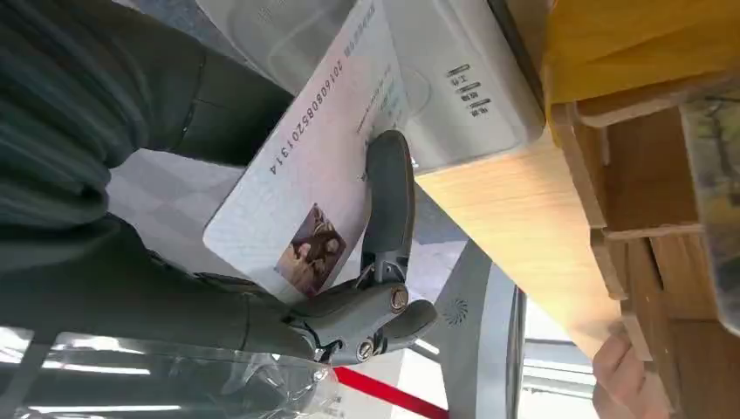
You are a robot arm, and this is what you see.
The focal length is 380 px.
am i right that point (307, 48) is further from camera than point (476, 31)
Yes
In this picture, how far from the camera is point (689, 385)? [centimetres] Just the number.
14.0
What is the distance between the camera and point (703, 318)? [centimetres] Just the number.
14.8
